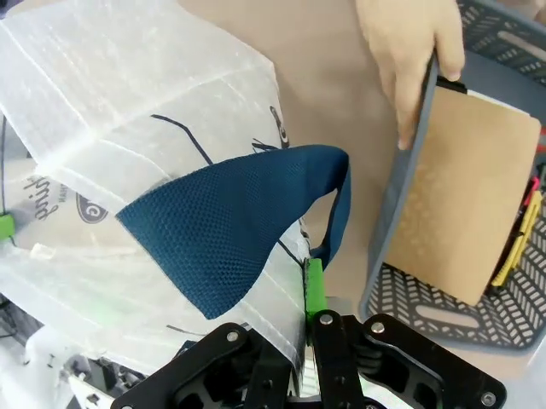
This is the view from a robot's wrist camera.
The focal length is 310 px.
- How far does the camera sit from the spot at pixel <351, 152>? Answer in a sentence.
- The z-distance from the camera to the spot at pixel <351, 152> is 383 millimeters.
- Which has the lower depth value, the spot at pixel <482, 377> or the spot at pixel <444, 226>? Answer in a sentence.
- In this photo, of the spot at pixel <482, 377> and the spot at pixel <444, 226>, the one closer to the camera is the spot at pixel <482, 377>.
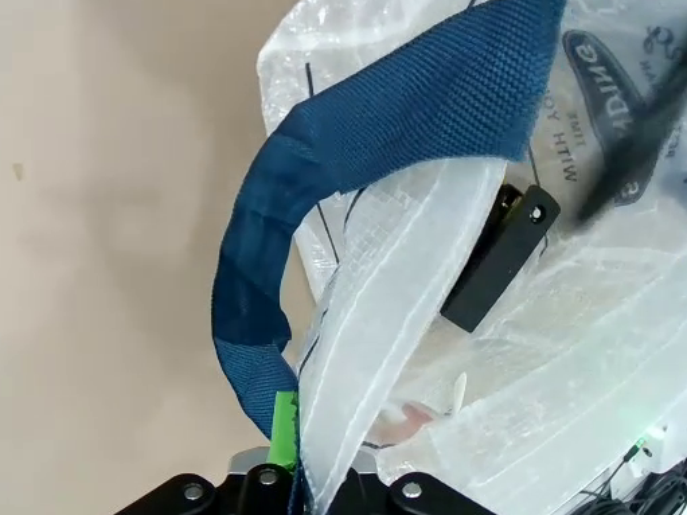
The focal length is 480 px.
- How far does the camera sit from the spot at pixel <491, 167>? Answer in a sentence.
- The z-distance from the camera to the spot at pixel <491, 167> is 95 millimeters.
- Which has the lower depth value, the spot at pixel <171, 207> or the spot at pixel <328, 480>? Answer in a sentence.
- In this photo, of the spot at pixel <171, 207> and the spot at pixel <328, 480>, the one closer to the camera is the spot at pixel <328, 480>.
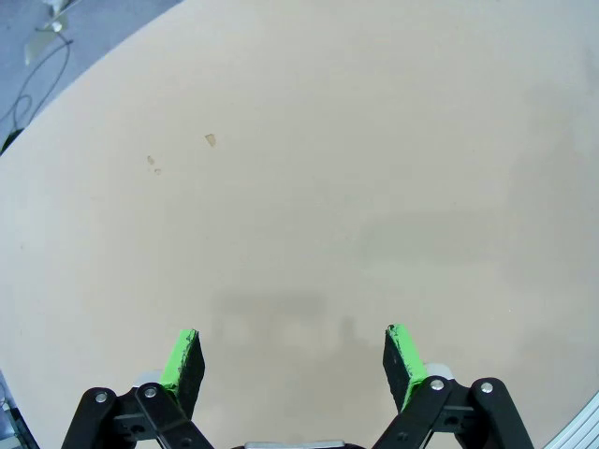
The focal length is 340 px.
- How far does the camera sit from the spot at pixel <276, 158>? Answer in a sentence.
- The z-distance from the camera to the spot at pixel <276, 158> is 295 millimeters.
